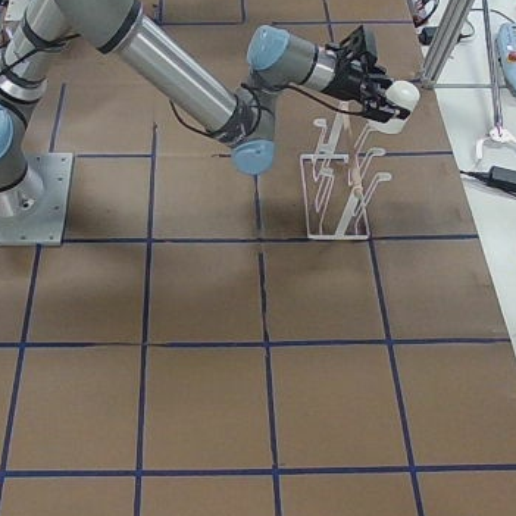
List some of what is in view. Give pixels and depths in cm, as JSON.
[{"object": "black power adapter", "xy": [510, 178], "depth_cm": 132.9}, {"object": "white wire cup rack", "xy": [335, 209], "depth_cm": 120.7}]
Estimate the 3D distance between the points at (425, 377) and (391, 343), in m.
0.085
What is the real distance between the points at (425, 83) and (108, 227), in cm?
89.2
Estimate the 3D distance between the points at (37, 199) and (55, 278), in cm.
19.4
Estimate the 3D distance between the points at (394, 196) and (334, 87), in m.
0.344
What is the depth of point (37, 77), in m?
1.058
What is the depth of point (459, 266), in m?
1.140
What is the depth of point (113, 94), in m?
1.400
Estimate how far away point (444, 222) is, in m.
1.192
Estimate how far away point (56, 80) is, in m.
1.434
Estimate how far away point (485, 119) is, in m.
1.442
